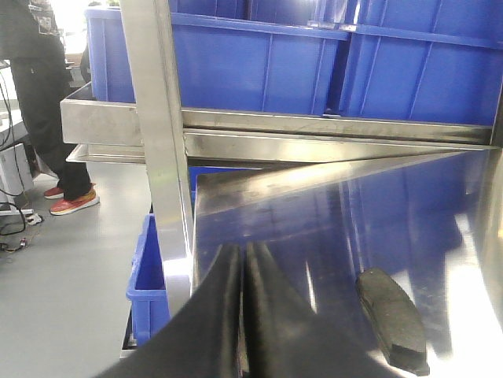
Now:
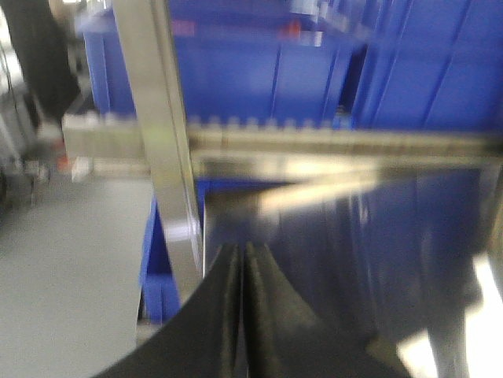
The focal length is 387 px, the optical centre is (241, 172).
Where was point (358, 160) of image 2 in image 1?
[348, 143]
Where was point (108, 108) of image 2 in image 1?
[105, 100]
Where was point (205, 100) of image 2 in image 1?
[199, 93]
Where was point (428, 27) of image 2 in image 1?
[405, 18]
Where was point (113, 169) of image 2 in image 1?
[108, 156]
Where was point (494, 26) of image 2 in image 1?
[466, 17]
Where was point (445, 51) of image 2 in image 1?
[422, 39]
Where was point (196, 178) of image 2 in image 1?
[189, 162]
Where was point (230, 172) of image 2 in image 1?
[224, 152]
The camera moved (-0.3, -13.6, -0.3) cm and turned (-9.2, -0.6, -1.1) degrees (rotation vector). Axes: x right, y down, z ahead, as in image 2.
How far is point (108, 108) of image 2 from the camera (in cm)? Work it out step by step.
In image 1: (105, 100)
Lens distortion: small
Without the rotation = (105, 100) rotated by (9.2, 0.6, 1.1) degrees = (106, 31)
Shift in y = 31 - 108 = -77 px
Pixels from centre = 31 - 172 = -141 px
Depth = (focal length · move down - pixels from centre · move ahead) / shift = (387 · (-13.6) - (-141) · (-0.3)) / (-77) = (-5263.2 - 42.3) / (-77) = -5305.5 / (-77) = 68.9 cm
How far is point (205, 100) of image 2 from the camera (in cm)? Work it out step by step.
In image 1: (199, 93)
Lens distortion: small
Without the rotation = (199, 93) rotated by (9.2, 0.6, 1.1) degrees = (203, 25)
Shift in y = 25 - 100 = -75 px
Pixels from centre = 25 - 172 = -147 px
Depth = (focal length · move down - pixels from centre · move ahead) / shift = (387 · (-13.6) - (-147) · (-0.3)) / (-75) = (-5263.2 - 44.1) / (-75) = -5307.3 / (-75) = 70.8 cm
